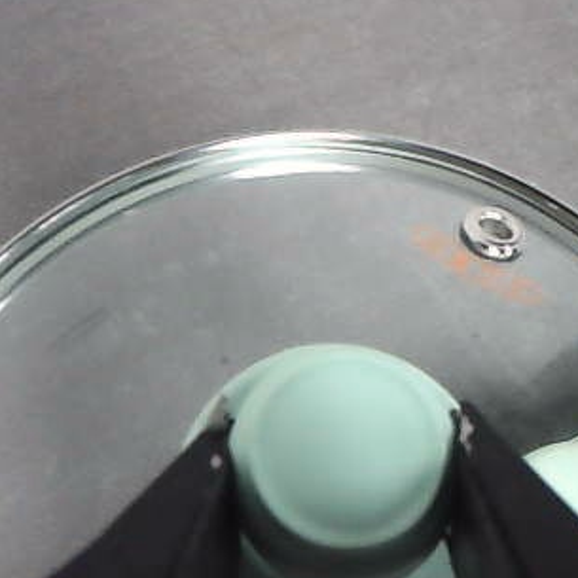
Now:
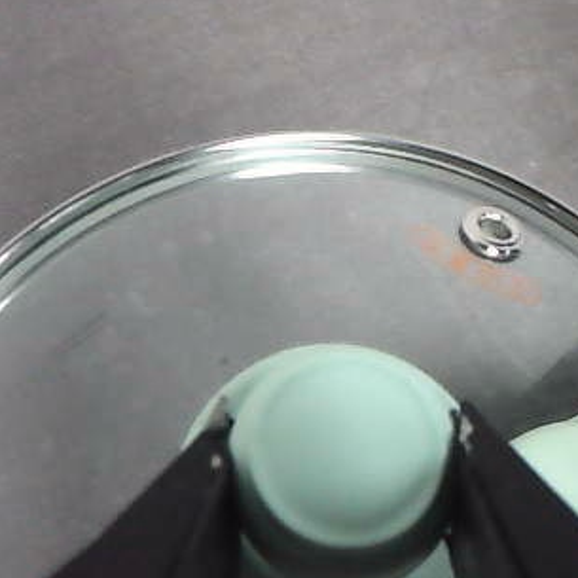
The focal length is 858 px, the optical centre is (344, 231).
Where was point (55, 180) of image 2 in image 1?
[60, 202]
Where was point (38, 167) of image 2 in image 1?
[43, 189]
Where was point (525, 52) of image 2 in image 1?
[526, 72]
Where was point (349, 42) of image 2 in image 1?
[351, 63]
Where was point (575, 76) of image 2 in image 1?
[575, 96]
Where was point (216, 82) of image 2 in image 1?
[220, 103]
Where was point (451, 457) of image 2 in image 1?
on the gripper
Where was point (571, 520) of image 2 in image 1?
on the gripper
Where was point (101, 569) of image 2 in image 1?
on the gripper
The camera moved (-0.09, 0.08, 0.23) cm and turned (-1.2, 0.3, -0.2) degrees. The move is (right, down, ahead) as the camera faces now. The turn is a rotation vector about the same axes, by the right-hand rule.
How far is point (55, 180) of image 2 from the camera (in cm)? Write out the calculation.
In image 1: (60, 202)
Lens distortion: small
With the camera's turn undone = (60, 202) rotated by (1.2, -0.3, 0.2) degrees = (55, 183)
Parallax in y = 183 − 180 = 3 px, too small to triangulate
Depth by eye ≈ 42.2 cm
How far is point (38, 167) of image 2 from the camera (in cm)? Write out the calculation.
In image 1: (43, 189)
Lens distortion: small
With the camera's turn undone = (43, 189) rotated by (1.2, -0.3, 0.2) degrees = (38, 170)
Parallax in y = 170 − 167 = 3 px, too small to triangulate
Depth by eye ≈ 42.5 cm
